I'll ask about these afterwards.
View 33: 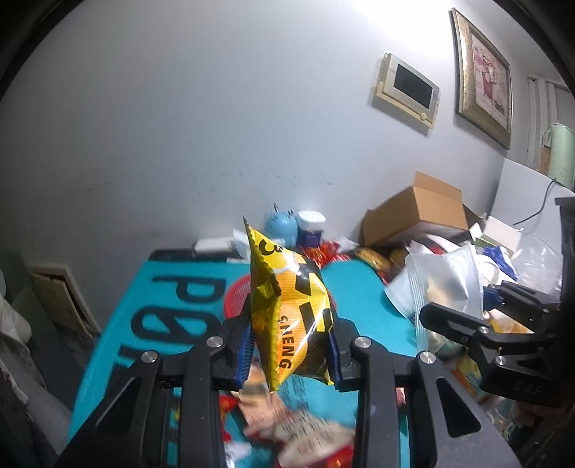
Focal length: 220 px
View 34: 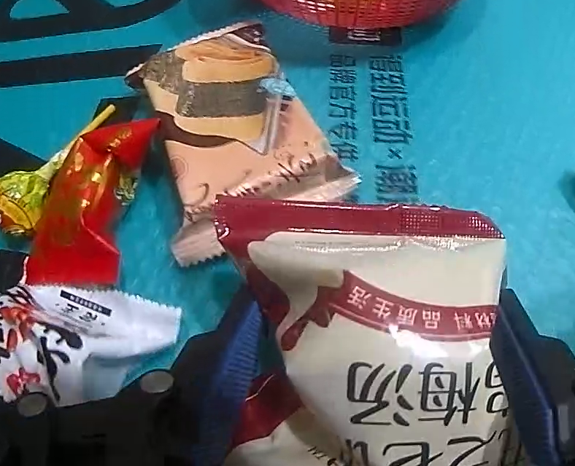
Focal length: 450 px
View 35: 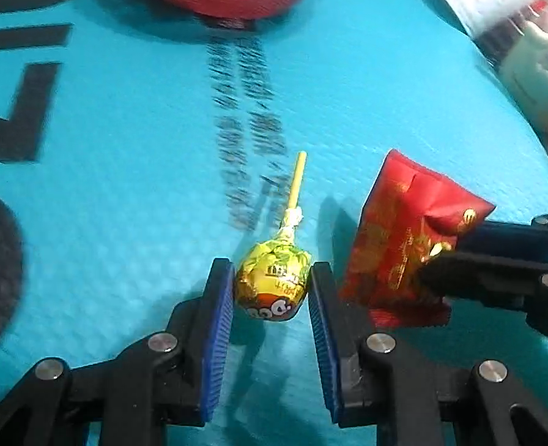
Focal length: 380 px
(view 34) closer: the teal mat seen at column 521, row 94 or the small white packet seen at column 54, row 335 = small white packet
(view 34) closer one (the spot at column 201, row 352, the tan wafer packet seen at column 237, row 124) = spot at column 201, row 352
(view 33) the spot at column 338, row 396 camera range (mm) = 250
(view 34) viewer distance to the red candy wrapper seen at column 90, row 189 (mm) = 142
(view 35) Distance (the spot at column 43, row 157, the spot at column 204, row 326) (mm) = 124
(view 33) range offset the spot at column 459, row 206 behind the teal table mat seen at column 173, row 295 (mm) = 84
